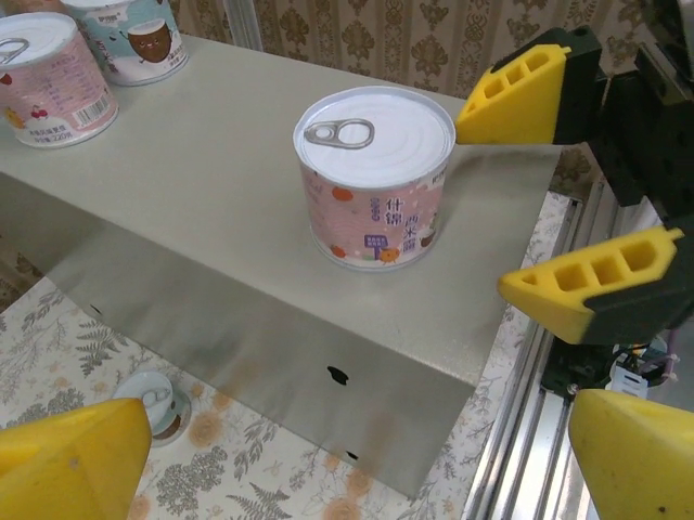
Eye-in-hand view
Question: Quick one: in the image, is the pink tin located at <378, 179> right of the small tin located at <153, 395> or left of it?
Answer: right

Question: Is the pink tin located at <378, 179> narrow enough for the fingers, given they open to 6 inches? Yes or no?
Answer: yes

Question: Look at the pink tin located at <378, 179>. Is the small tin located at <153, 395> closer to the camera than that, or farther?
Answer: farther

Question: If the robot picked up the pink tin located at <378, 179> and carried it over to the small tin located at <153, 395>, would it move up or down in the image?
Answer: down

